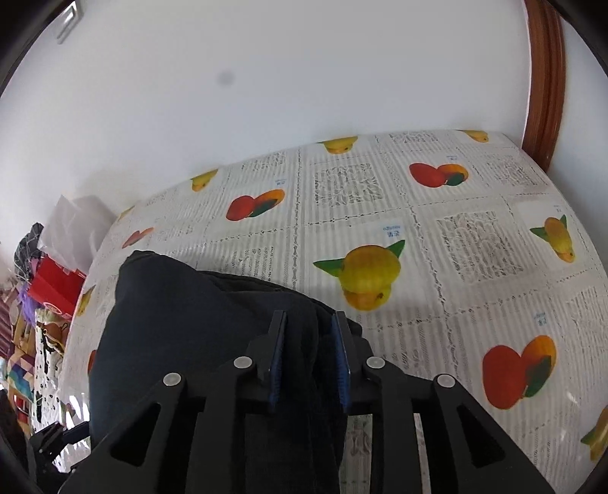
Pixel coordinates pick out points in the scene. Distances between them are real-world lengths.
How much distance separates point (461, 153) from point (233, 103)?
36.2 centimetres

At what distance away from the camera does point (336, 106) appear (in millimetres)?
314

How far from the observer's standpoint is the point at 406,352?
15.5cm

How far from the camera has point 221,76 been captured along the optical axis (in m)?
0.264

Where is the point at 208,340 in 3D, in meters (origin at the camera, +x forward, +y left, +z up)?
(0.128, 0.062, -0.050)

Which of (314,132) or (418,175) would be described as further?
(314,132)

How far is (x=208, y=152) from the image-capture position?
374mm

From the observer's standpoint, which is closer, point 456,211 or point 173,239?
point 456,211

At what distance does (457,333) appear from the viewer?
15.0 cm

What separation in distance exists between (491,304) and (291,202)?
0.244m

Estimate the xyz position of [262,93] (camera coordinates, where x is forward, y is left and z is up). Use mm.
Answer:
(295, 73, 257)

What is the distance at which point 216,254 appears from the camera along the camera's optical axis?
0.868 ft

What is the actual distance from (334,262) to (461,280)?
0.392 ft

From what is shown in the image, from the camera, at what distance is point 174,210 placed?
13.94 inches

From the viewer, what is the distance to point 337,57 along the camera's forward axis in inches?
9.74

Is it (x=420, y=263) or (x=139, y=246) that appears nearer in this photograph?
(x=420, y=263)

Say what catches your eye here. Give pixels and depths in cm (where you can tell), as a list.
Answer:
- red bag (53, 285)
- white wall (304, 76): 27.4 cm
- tablecloth (437, 236): 20.4 cm

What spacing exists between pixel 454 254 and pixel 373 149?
8.04 inches
